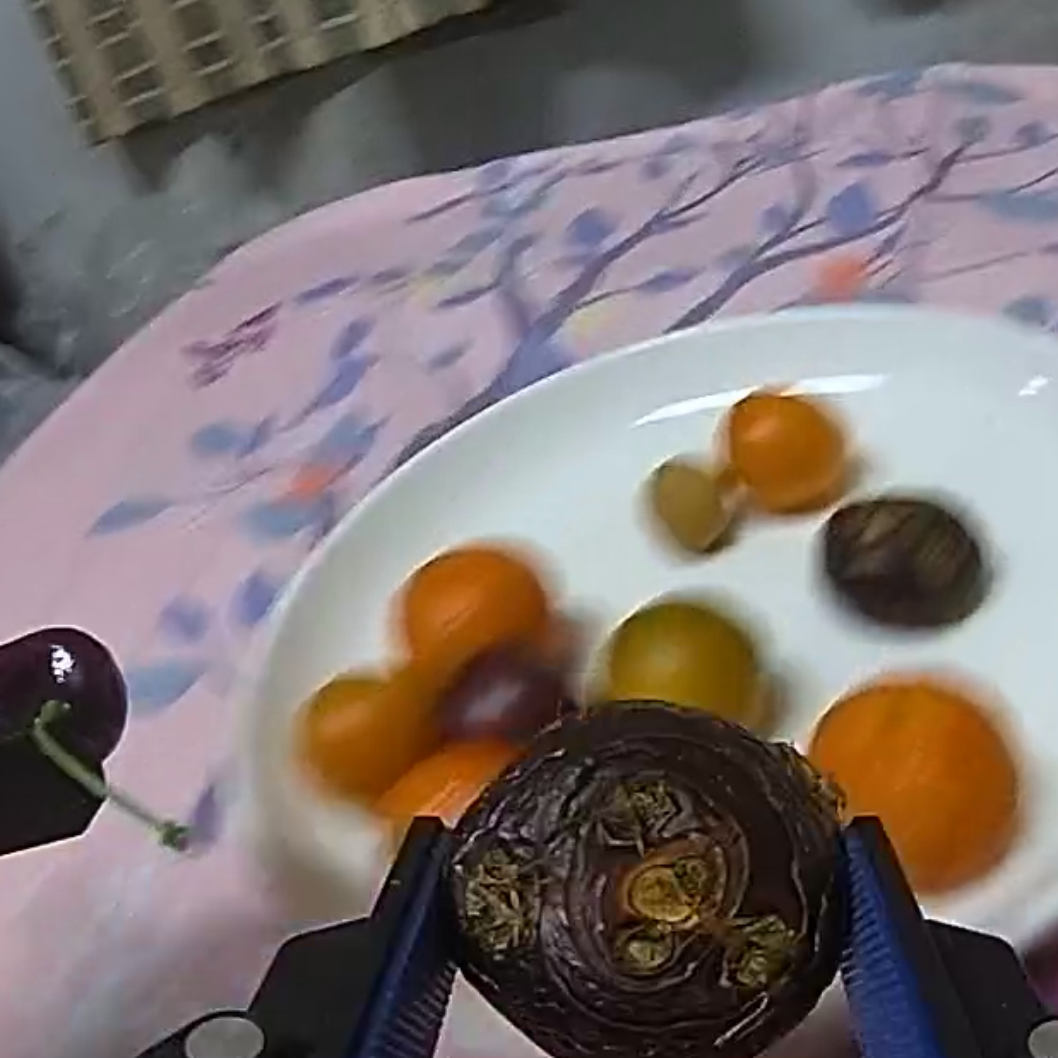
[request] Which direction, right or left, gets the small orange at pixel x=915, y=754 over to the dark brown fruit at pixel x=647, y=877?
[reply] Left.
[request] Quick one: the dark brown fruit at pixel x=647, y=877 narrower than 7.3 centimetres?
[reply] Yes.
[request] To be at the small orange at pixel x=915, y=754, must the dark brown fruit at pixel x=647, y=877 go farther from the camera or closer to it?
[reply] Farther.
